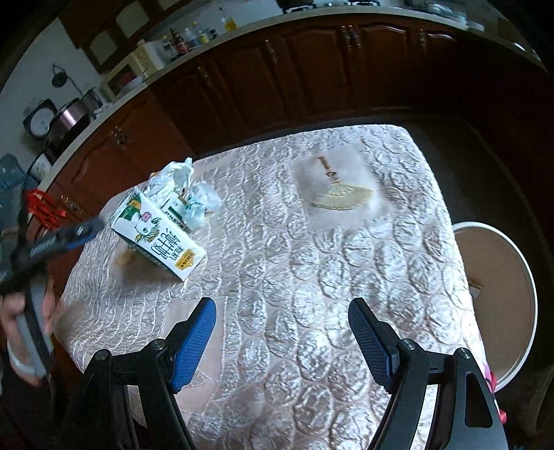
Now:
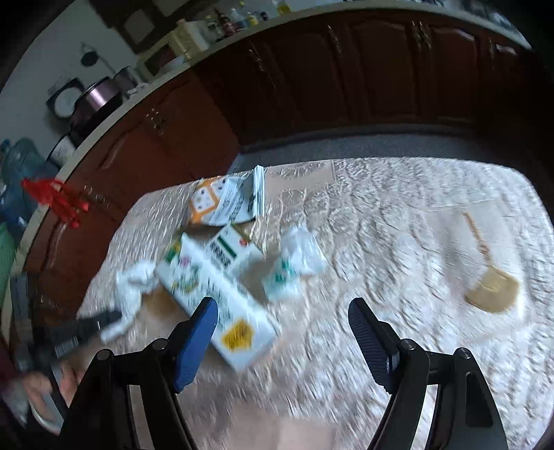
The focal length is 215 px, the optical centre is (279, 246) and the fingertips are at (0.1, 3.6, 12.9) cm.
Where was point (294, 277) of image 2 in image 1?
[199, 210]
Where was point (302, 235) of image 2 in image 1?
[204, 187]
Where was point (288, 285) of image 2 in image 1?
[194, 214]
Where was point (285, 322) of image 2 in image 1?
[199, 241]
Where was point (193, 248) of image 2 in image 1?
[151, 205]
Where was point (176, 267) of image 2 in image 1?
[138, 221]
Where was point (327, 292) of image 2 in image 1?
[220, 218]
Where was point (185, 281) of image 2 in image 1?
[147, 232]
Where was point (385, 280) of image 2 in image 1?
[254, 204]
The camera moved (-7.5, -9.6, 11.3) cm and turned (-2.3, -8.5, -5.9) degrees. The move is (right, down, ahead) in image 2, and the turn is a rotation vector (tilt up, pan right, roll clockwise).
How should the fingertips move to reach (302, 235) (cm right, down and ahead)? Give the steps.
Same point in image 1: (204, 187)
Lens distortion: too large to triangulate
Estimated depth: about 18.1 cm
Right of the camera = (x - centre x) * depth / focal length = (302 - 279) * 18.1 / 215 = 1.9 cm
Down from the camera = (y - centre y) * depth / focal length = (235 - 246) * 18.1 / 215 = -0.9 cm
From the fingertips = (right, down, depth) - fingertips = (1.9, -0.9, 18.1) - (0.1, 3.6, 12.9) = (1.8, -4.5, 5.2) cm
Would closing now pinch that exact spot? no
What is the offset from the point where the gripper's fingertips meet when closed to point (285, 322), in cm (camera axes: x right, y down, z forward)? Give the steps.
Same point in image 1: (199, 241)
Lens distortion: small
With the camera's turn undone = (199, 241) rotated by (2.3, 8.5, 5.9) degrees = (235, 226)
Parallax in y = 226 - 322 = -96 px
Pixels from centre = 226 - 246 = -20 px
Depth = (focal length * move down - pixels from centre * move ahead) / parallax = (215 * (-9.6) - (-20) * 11.3) / (-96) = (-2064 - (-226)) / (-96) = -1838 / (-96) = 19.1 cm
Right of the camera: about 0.6 cm
Down from the camera: about 7.1 cm
From the fingertips = (right, down, depth) - fingertips = (0.6, 7.1, 19.1) - (0.1, 3.6, 12.9) = (0.5, 3.5, 6.2) cm
Would closing now pinch that exact spot? no
